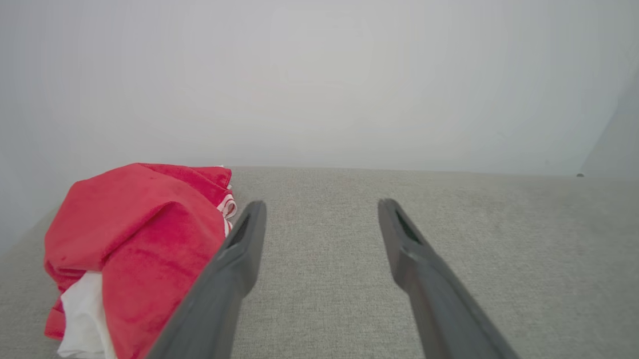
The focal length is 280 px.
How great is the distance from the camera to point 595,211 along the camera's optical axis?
1.183 feet

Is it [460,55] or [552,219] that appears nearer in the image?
[552,219]

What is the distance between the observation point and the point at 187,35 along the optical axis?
0.462 metres

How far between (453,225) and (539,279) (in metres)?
0.093

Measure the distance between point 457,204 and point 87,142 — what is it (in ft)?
2.222

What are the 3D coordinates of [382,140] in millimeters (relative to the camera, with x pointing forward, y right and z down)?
(595, 132, -83)

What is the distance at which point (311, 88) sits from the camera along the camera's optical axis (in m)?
0.526

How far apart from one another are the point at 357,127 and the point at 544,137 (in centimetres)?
43.7

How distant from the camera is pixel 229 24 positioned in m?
0.457

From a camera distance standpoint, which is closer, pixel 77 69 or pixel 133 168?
pixel 133 168

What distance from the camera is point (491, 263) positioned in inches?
10.97

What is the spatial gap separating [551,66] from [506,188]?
33.4 centimetres

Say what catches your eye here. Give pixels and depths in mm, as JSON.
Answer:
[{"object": "garment", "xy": [142, 236], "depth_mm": 192}]

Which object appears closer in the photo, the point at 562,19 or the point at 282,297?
the point at 282,297

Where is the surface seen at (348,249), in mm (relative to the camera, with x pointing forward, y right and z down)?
(293, 29, 72)

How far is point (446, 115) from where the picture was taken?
0.575 meters

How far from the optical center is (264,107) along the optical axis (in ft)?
1.768

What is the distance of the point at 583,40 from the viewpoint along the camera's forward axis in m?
0.508
